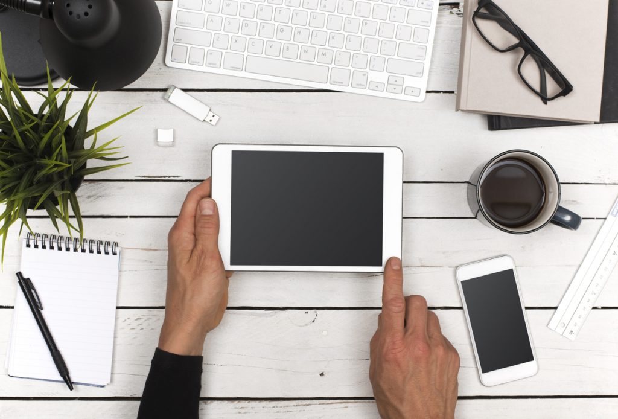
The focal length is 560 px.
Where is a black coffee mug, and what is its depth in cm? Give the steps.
Location: (519, 194)
Edge pixels: (471, 178), (581, 217)
Span in pixels = √((581 − 471)² + (217 − 178)²) = 117 px
Real span ≈ 11.9 cm
Depth = focal length × real span / span in pixels = 560 × 11.9 / 117 = 57.0 cm
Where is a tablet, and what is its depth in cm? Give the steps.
Location: (308, 207)
Edge pixels: (217, 205), (401, 209)
Span in pixels = √((401 − 217)² + (209 − 205)²) = 184 px
Real span ≈ 18.8 cm
Depth = focal length × real span / span in pixels = 560 × 18.8 / 184 = 57.2 cm
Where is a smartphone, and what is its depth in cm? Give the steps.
Location: (496, 320)
Edge pixels: (483, 261), (511, 381)
Span in pixels = √((511 − 483)² + (381 − 261)²) = 123 px
Real span ≈ 13.2 cm
Depth = focal length × real span / span in pixels = 560 × 13.2 / 123 = 60.1 cm
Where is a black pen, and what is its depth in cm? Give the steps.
Location: (43, 326)
Edge pixels: (20, 271), (72, 390)
Span in pixels = √((72 − 20)² + (390 − 271)²) = 130 px
Real span ≈ 13.5 cm
Depth = focal length × real span / span in pixels = 560 × 13.5 / 130 = 58.2 cm
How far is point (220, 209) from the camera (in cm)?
57.2
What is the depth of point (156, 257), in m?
0.608
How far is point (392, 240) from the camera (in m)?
0.580
